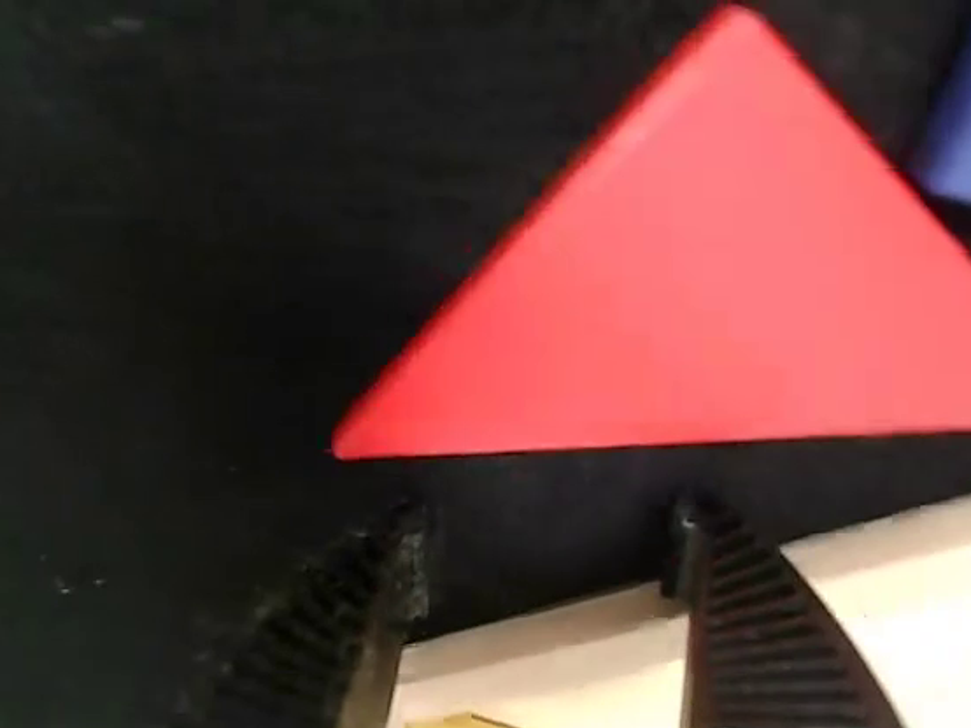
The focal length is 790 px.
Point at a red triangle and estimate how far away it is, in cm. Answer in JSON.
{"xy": [728, 299], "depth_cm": 9.9}
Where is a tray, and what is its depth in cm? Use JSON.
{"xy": [588, 658], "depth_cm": 12.8}
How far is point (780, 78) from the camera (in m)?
0.085
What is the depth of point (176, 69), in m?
0.089
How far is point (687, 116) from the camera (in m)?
0.087
